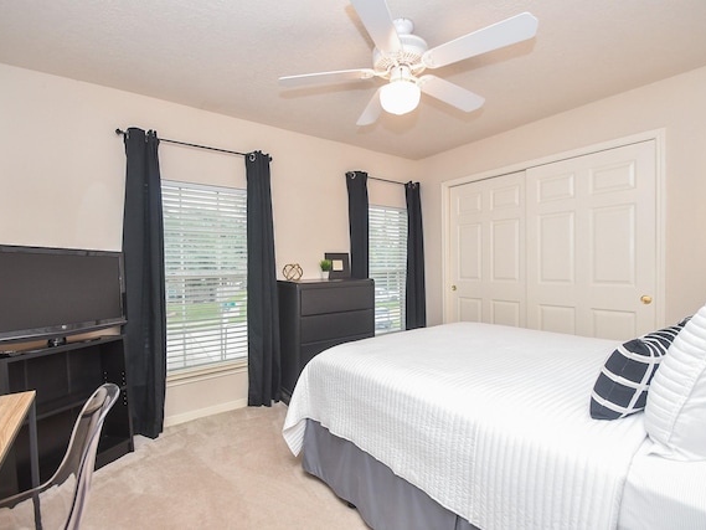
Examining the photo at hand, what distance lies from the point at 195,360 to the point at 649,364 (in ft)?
9.74

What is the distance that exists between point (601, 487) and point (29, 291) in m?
2.70

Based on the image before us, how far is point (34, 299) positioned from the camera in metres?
2.06

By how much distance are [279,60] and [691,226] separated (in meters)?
2.98

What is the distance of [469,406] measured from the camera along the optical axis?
1.27m

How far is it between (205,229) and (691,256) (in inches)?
143

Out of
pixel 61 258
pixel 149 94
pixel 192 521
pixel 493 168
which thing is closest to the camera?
pixel 192 521

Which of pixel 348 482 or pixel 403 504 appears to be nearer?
pixel 403 504

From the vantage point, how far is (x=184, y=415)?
9.57ft

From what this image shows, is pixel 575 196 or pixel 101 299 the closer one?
pixel 101 299

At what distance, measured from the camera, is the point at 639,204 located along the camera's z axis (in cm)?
268

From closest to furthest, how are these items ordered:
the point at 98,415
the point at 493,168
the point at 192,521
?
1. the point at 98,415
2. the point at 192,521
3. the point at 493,168

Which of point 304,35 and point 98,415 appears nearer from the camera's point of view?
point 98,415

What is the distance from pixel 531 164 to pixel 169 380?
11.9ft

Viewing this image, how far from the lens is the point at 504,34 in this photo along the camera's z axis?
145 cm

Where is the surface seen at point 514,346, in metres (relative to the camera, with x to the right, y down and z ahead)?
(0.93, 0.47, 2.05)

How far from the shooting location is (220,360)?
3125mm

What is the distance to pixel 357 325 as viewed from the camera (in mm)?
3393

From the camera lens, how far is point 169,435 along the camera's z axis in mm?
2665

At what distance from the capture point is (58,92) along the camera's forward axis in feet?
8.15

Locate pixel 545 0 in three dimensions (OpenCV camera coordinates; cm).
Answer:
(94, -129, 173)

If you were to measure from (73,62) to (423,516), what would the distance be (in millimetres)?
3143

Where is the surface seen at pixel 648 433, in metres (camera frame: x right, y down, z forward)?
(0.83, 0.48, 0.99)
